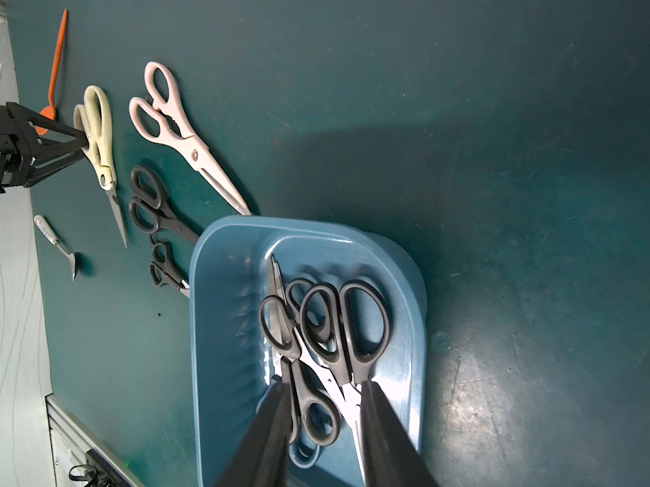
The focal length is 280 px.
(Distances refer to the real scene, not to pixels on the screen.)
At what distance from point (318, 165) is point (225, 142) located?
10.5cm

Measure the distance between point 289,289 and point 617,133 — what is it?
21.1 centimetres

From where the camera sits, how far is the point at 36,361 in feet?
1.808

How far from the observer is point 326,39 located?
210 mm

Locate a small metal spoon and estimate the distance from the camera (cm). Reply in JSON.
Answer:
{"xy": [55, 240], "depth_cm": 47.8}

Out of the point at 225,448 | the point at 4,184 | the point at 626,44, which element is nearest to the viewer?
the point at 626,44

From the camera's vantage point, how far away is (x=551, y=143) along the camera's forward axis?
0.515ft

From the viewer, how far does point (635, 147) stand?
143 mm

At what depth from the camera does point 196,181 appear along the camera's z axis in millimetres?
292

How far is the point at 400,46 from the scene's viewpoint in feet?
0.613

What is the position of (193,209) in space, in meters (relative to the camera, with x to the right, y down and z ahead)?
(-0.143, -0.034, 0.299)

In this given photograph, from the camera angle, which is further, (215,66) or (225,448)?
(215,66)

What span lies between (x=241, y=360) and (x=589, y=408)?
235 millimetres

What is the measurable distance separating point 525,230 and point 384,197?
0.273ft

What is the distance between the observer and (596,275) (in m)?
0.154

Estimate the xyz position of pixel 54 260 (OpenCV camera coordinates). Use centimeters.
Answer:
(-49.7, 2.9, 49.9)

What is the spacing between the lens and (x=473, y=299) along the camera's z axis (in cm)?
18.2

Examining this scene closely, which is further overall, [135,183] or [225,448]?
[135,183]
